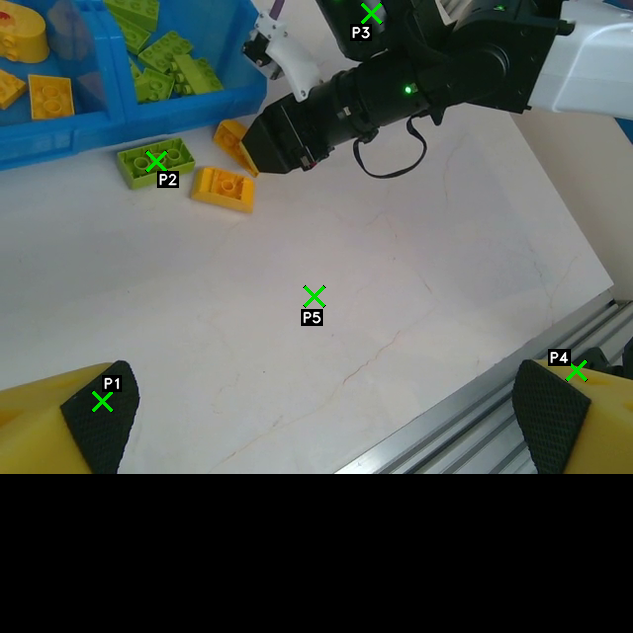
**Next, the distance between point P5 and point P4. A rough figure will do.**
33cm.

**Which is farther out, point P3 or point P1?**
Point P3.

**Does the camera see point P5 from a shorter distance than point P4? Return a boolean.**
False

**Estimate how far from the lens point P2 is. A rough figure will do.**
37cm.

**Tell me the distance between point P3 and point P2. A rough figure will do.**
24cm.

